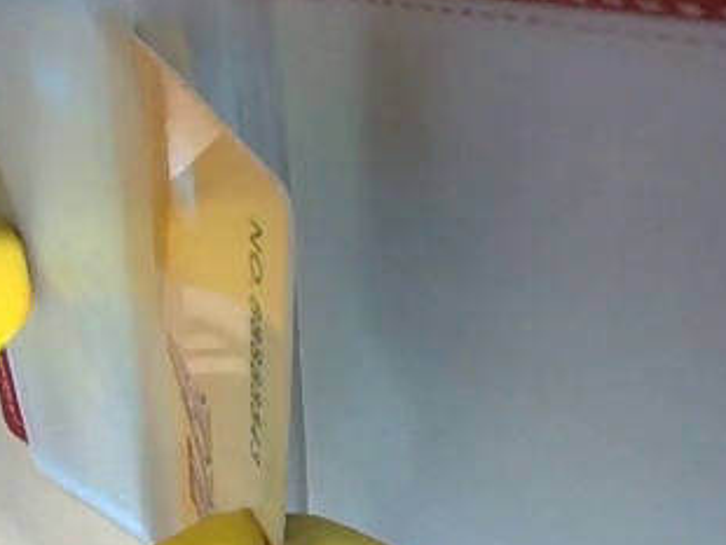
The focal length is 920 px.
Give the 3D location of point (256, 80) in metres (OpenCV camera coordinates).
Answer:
(-0.012, -0.022, 0.105)

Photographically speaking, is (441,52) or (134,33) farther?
(134,33)

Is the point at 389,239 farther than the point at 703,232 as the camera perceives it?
Yes

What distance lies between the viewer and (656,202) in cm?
8.1

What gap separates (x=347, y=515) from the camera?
5.03 inches

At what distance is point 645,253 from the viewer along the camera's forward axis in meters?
0.083

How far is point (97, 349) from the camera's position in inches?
5.66

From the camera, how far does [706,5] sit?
0.234 ft

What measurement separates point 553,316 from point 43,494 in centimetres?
15.2

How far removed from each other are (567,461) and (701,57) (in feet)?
0.145

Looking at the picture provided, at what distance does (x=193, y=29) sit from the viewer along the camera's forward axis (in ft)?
0.346

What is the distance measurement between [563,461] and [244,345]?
0.035 metres

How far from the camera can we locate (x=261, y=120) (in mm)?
107

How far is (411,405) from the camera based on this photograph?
0.111m

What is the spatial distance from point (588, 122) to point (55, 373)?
11.1 cm

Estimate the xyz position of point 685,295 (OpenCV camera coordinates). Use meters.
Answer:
(0.027, 0.002, 0.082)

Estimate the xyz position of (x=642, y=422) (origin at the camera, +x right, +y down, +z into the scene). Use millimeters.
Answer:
(26, 14, 90)

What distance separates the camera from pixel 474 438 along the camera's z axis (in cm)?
10.6

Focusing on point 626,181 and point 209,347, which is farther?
point 209,347

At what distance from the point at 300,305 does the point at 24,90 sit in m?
0.053
